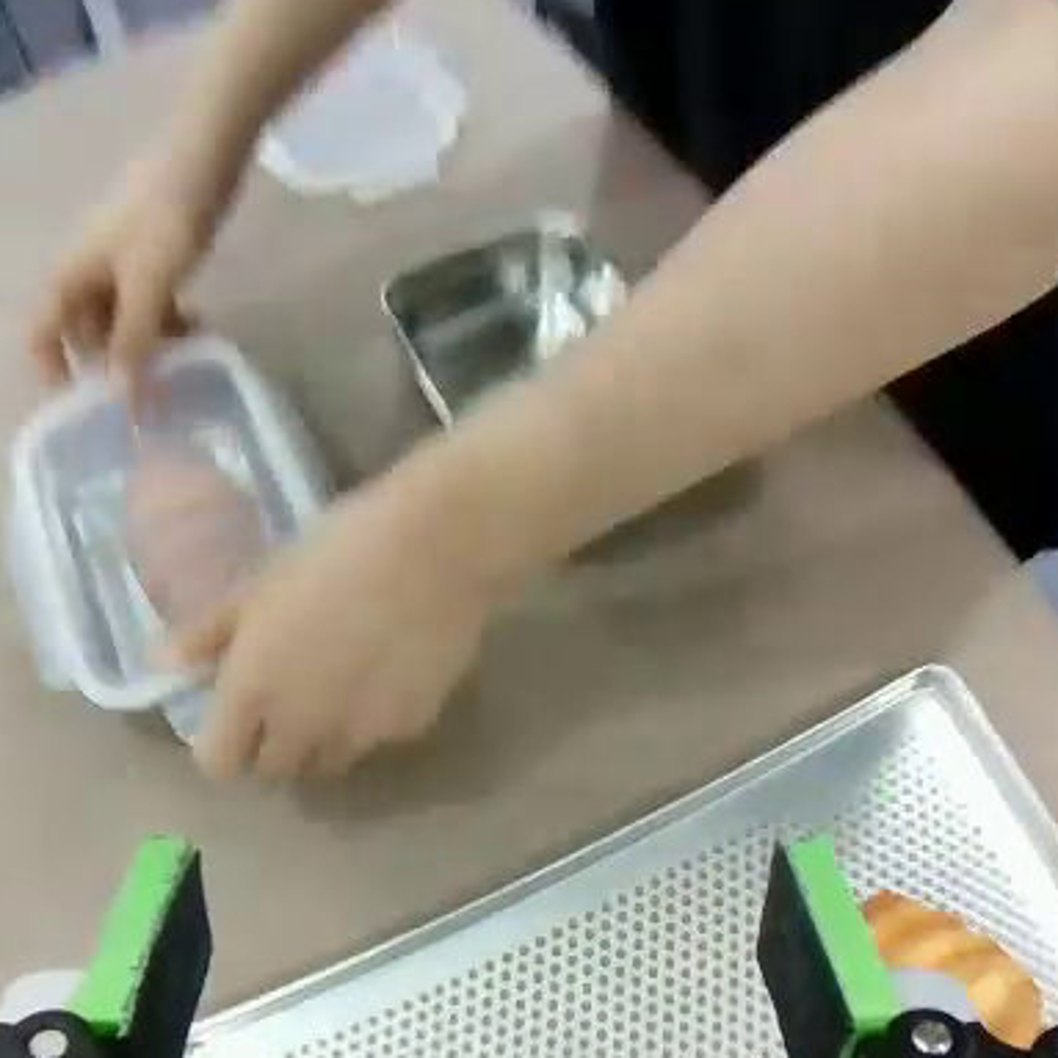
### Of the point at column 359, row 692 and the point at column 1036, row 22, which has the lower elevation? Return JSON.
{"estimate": "point at column 359, row 692"}

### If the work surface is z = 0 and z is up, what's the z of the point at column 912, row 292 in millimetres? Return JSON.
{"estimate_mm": 212}

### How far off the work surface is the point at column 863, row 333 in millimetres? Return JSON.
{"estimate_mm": 198}

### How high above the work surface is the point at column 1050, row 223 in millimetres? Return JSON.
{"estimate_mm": 235}

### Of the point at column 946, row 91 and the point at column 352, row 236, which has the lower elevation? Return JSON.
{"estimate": "point at column 352, row 236"}

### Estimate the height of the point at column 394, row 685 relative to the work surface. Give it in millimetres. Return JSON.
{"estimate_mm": 93}

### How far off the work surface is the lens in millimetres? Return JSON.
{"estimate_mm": 440}

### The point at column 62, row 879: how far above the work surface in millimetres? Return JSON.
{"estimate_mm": 0}

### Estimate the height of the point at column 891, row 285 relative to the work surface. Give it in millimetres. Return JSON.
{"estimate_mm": 214}

